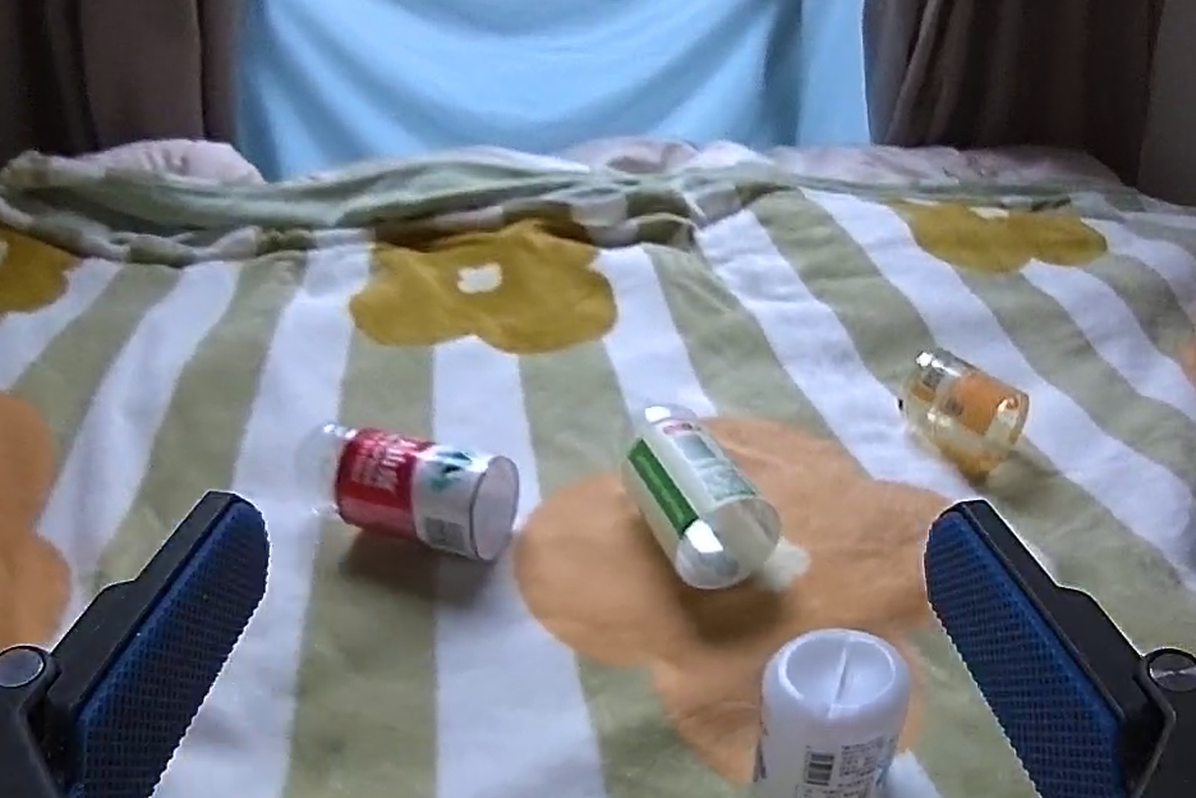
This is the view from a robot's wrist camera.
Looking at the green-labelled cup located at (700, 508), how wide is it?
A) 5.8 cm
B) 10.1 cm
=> A
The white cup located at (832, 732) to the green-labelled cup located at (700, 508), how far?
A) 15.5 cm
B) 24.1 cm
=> A
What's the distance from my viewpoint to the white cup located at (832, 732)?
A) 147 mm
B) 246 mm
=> B
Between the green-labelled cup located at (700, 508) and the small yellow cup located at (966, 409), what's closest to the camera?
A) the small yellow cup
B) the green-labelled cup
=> B
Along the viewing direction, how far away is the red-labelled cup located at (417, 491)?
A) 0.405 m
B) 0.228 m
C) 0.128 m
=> A
